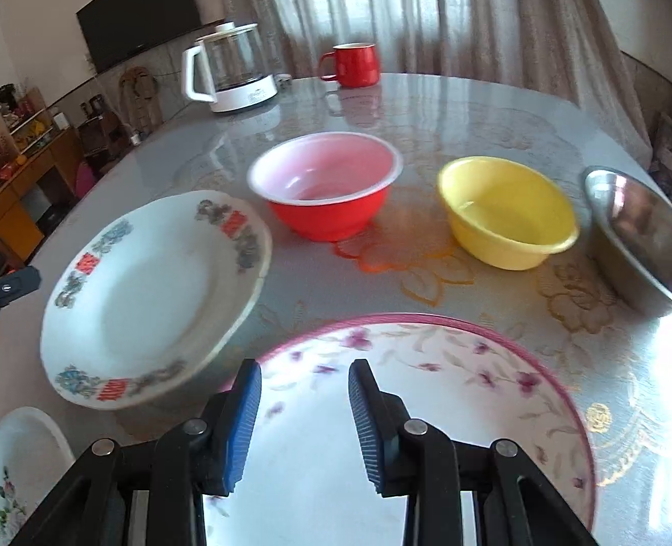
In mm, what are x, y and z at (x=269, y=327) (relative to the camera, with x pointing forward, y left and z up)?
(195, 43, -35)

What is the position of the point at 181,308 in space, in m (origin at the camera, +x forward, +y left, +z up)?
(0.199, 0.108, -0.025)

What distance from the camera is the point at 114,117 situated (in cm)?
173.2

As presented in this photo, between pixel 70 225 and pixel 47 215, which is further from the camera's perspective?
pixel 47 215

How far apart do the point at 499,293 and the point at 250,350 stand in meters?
0.170

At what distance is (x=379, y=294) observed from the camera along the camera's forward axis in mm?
204

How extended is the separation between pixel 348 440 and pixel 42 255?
466 mm

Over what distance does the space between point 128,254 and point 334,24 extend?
1.675 metres

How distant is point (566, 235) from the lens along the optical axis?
0.174 m

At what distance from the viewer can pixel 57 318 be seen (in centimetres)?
16.8

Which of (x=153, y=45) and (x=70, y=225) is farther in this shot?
(x=153, y=45)

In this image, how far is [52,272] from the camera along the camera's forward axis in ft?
0.873

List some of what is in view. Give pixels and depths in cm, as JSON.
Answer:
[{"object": "counter", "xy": [437, 103], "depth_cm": 45.7}, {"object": "pink-rimmed plate", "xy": [488, 387], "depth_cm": 14.0}]

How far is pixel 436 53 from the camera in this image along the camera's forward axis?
132.1 centimetres

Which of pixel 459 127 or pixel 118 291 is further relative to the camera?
pixel 459 127

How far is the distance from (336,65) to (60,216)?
2.739 meters

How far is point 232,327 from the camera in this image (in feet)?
0.489

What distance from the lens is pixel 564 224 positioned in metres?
0.185
